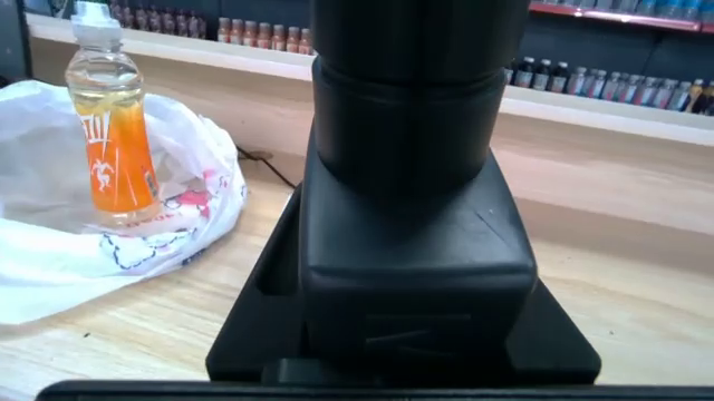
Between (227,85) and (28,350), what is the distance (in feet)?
1.589

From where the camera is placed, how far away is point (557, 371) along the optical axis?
63 millimetres

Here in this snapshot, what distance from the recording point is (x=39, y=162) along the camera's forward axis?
41.7cm

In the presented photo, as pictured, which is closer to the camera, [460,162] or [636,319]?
[460,162]

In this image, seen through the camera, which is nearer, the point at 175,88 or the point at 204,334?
the point at 204,334

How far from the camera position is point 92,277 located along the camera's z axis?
0.314m

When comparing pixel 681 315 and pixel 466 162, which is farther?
pixel 681 315

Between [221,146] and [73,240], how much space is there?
0.200 meters

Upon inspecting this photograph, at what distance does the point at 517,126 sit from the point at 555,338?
0.542 metres

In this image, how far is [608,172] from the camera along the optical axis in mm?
553

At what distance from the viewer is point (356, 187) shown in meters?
0.067

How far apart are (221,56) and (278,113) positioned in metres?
0.149

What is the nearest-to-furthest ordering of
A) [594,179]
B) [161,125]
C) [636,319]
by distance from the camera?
[636,319] → [161,125] → [594,179]

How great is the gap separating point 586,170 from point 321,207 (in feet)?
2.016

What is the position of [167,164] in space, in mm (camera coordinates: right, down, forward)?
(-260, -51, 500)

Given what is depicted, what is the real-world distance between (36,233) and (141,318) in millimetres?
130

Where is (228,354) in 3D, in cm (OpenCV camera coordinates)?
(-2.4, 2.8, 6.7)

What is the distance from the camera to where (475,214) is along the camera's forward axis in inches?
2.48

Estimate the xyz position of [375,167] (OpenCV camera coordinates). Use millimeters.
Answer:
(3, -6, 63)

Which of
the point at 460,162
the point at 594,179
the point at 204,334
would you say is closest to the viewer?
the point at 460,162

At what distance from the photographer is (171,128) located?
48.0 cm

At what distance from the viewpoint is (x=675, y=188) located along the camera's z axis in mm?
544

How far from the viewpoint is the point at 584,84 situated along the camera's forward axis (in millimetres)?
1642
